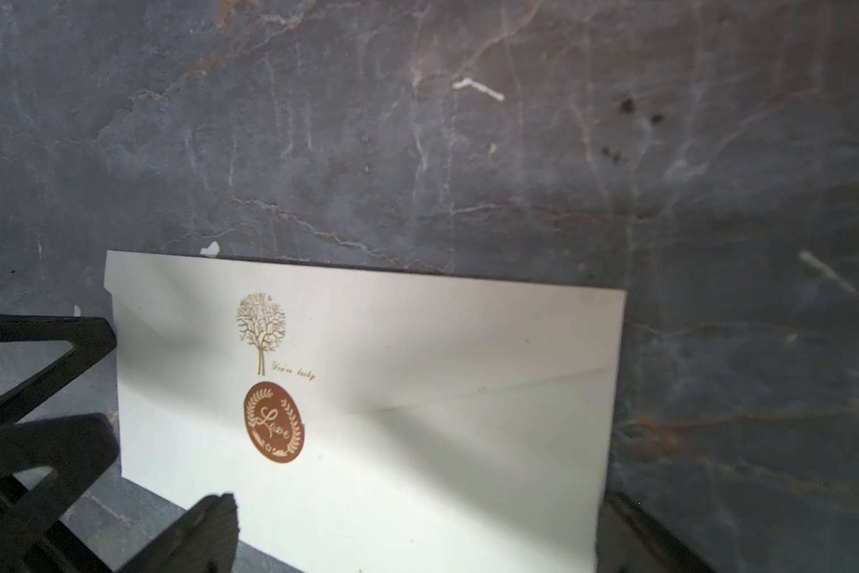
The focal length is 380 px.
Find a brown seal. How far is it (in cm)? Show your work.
Position in the image: (274, 422)
Edges: (260, 382), (286, 462)
Size in the image = sqrt((286 - 260)^2 + (462 - 382)^2) = 84 px
Actual size: about 3.1 cm
Depth = focal length * actual size / size in the image = 380 * 3.1 / 84 = 14.0 cm
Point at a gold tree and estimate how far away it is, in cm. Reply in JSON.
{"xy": [262, 327], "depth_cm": 14.4}
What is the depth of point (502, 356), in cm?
10.4
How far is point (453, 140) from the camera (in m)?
0.104
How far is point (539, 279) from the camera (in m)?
0.098
